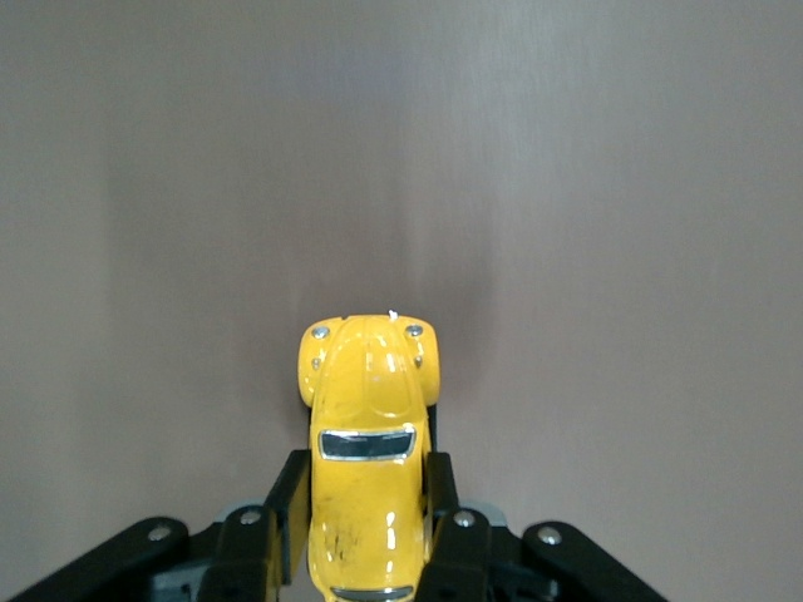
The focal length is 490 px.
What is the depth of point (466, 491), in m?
0.18
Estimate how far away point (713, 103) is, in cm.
17.0
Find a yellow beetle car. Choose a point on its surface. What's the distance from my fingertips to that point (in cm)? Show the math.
Where the fingertips would meet: at (372, 479), depth ~ 16.4 cm
Yellow beetle car: at (369, 369), depth ~ 14.6 cm
Forward = object depth - fingertip depth = 14.6 - 16.4 = -1.8 cm
Right of the fingertips ~ 0.0 cm
Down from the fingertips ~ -4.0 cm
Distance = sqrt(forward**2 + right**2 + down**2) = sqrt((-1.8)**2 + 0.0**2 + (-4.0)**2) = 4.4 cm
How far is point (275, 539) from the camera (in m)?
0.11
